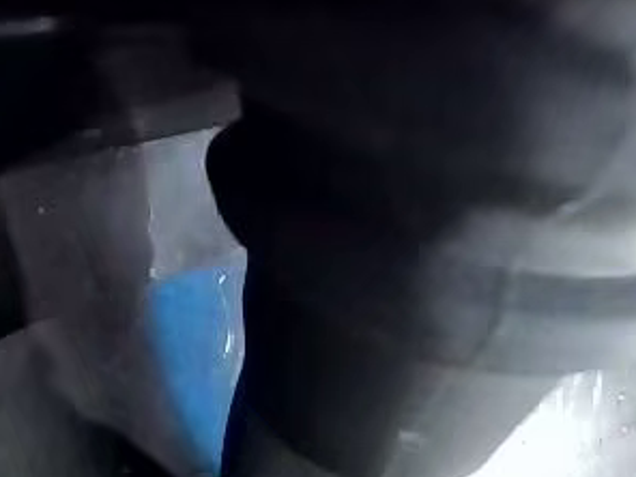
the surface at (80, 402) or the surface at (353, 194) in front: The surface at (353, 194).
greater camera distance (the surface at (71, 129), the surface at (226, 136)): The surface at (71, 129).
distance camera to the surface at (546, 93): 2.0 inches.
